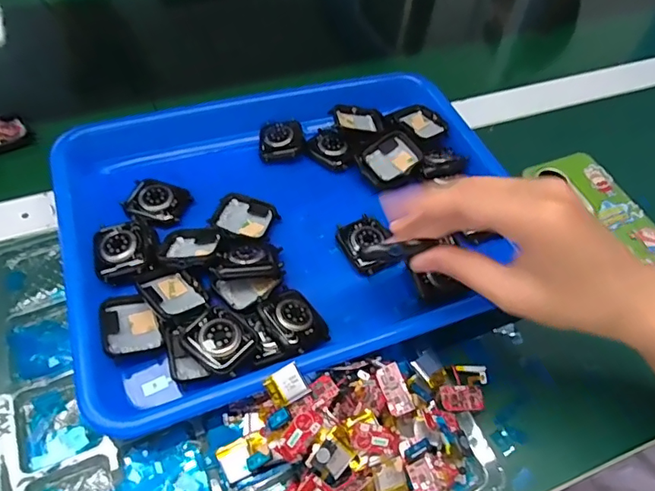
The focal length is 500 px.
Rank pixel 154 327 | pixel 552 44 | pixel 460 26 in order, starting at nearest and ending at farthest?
pixel 154 327 < pixel 552 44 < pixel 460 26

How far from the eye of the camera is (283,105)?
456 mm

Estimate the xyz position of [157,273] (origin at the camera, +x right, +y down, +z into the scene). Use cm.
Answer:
(-11.4, 1.9, 33.4)

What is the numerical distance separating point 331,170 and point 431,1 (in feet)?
4.526

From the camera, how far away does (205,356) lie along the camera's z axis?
292 millimetres

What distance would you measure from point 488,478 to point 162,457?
0.190 meters

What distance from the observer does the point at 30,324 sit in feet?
1.090

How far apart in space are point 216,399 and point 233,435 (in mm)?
31

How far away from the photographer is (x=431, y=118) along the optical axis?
0.441 m

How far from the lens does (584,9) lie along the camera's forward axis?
3.698 ft

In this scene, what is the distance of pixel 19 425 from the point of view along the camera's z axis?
0.291 metres

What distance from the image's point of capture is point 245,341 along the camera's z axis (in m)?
0.300

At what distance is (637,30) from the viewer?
1110 mm

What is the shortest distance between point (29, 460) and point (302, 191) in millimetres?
248

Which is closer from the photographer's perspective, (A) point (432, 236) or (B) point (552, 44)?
(A) point (432, 236)

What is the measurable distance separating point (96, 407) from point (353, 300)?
16.9 cm

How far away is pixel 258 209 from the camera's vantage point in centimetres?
37.5

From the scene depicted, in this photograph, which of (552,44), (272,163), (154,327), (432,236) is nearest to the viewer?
(432,236)

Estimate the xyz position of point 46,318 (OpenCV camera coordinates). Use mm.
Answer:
(-190, 49, 337)

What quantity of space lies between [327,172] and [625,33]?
1.076 meters

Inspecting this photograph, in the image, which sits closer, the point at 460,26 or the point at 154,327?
the point at 154,327

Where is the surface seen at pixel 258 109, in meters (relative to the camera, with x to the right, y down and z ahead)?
(-0.062, -0.123, 0.451)

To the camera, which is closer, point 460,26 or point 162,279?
point 162,279
